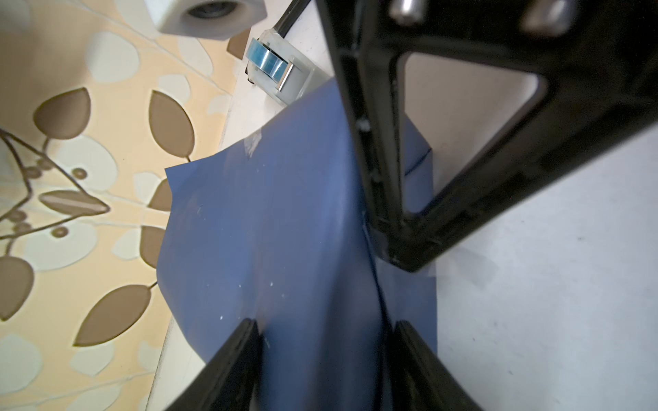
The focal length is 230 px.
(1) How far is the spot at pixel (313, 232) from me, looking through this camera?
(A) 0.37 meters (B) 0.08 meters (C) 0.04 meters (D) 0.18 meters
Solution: (B)
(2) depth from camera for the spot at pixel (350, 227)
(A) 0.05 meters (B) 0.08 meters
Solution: (B)
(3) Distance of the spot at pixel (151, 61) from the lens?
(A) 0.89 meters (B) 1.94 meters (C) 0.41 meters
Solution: (C)
